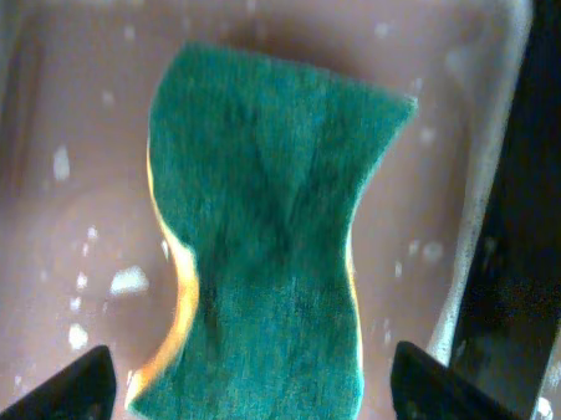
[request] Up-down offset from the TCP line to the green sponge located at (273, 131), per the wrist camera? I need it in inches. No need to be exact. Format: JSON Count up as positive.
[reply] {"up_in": 2}
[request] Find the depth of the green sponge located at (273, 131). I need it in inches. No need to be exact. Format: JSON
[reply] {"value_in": 4}
